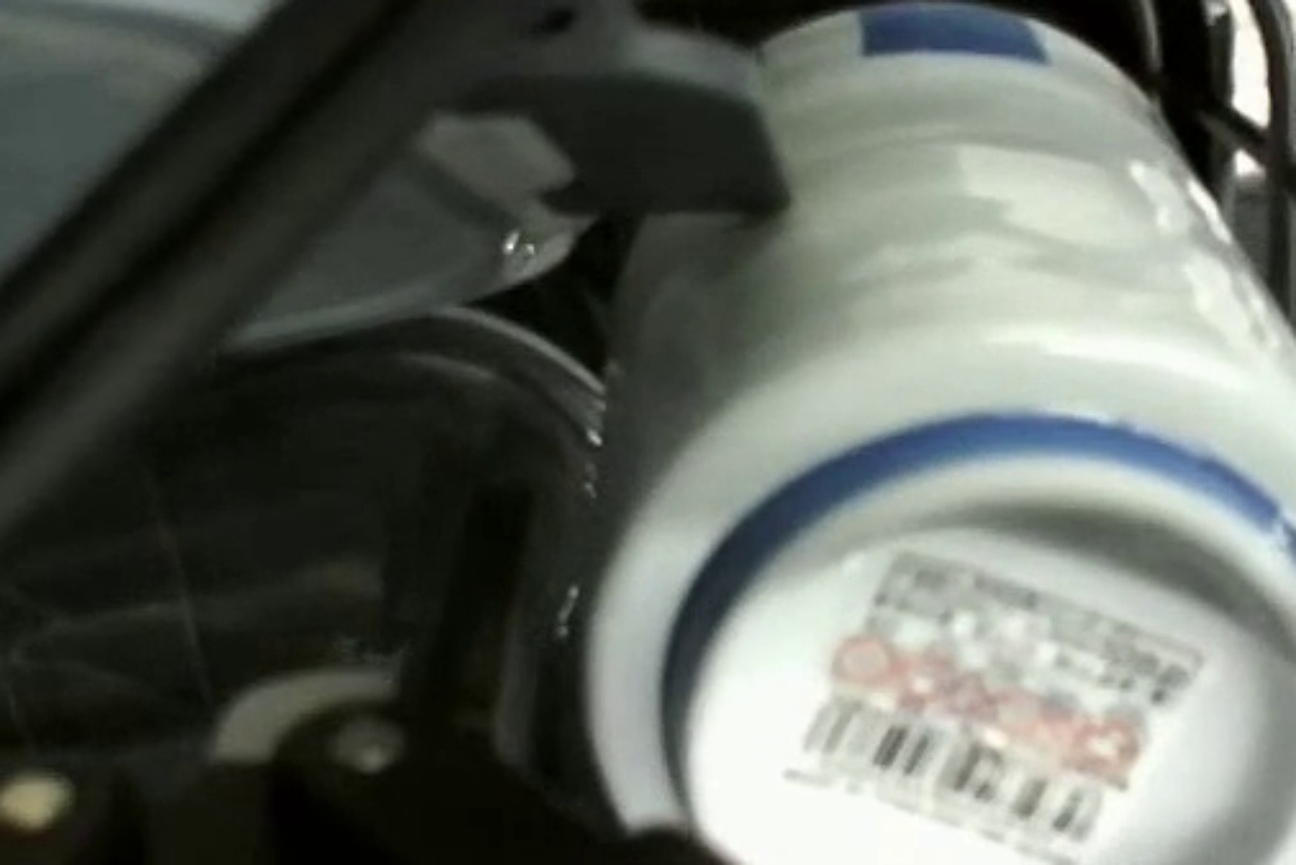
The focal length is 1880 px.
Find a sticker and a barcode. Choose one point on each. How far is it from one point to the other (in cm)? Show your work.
Sticker: pixel (999, 691), depth ≈ 15.5 cm
Barcode: pixel (930, 763), depth ≈ 15.7 cm
Gap across the image ≈ 0.8 cm
Depth gap = 15.7 - 15.5 = 0.2 cm
Distance = sqrt(gap across the image^2 + depth gap^2) = sqrt(0.8^2 + 0.2^2) = 0.8 cm
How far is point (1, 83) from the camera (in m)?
0.11
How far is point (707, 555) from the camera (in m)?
0.15
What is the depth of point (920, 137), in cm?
18.9
